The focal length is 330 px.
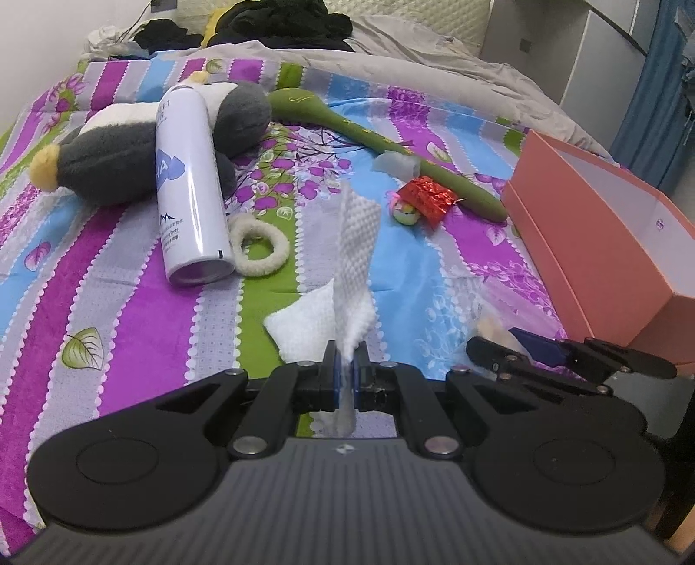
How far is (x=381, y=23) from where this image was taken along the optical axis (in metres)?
0.872

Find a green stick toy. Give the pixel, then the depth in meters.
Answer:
[391,144], 0.438 meters

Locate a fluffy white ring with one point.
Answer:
[258, 252]

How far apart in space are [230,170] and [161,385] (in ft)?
0.813

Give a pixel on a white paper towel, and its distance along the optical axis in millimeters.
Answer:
(354, 243), 147 millimeters

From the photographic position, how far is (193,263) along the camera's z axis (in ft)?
0.749

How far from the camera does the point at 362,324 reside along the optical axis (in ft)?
0.469

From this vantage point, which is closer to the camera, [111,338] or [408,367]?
[408,367]

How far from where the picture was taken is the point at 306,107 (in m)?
0.491

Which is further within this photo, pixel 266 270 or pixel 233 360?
pixel 266 270

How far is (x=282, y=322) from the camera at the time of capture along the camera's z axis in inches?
8.31

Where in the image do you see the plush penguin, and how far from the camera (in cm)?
(113,165), 24.5 cm

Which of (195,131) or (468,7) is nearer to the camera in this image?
(195,131)

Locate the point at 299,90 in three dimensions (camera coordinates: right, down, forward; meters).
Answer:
(-0.085, -0.333, 0.520)

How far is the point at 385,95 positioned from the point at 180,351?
22.98 inches

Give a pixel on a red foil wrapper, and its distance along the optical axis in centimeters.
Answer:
[428, 198], 34.9 centimeters

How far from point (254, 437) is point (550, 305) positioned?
0.308 meters

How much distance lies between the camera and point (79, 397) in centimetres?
15.7

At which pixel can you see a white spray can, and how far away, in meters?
[188,183], 0.241 meters

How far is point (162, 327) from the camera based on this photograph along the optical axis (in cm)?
21.3

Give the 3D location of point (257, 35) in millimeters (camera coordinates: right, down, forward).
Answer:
(-268, -720, 765)

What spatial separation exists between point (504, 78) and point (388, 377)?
4.038 feet

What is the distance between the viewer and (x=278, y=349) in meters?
0.220
